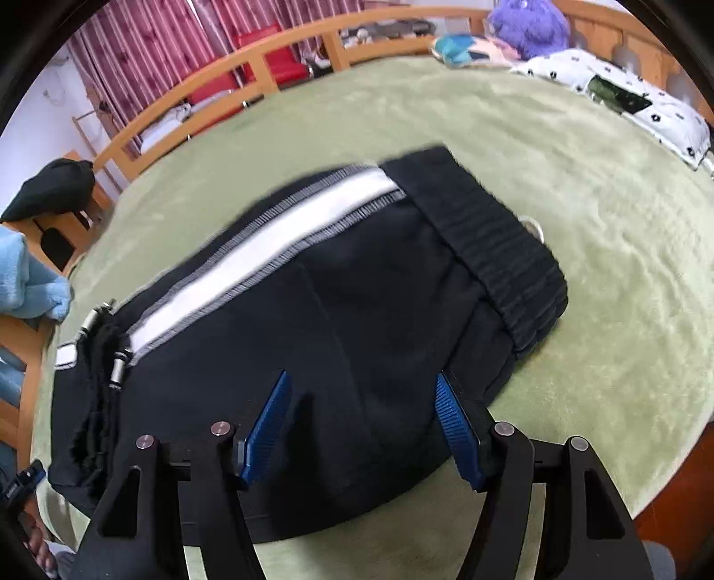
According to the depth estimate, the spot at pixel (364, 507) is 0.111 meters from the camera.
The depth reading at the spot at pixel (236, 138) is 0.561 meters.
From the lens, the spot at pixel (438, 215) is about 0.141 meters away.
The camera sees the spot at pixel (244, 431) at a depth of 0.072 meters.
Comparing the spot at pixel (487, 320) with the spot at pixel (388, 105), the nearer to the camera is the spot at pixel (487, 320).
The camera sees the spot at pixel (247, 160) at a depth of 0.429 meters.
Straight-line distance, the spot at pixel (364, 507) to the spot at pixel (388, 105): 0.574 meters.
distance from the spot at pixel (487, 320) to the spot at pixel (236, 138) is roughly 0.726 meters
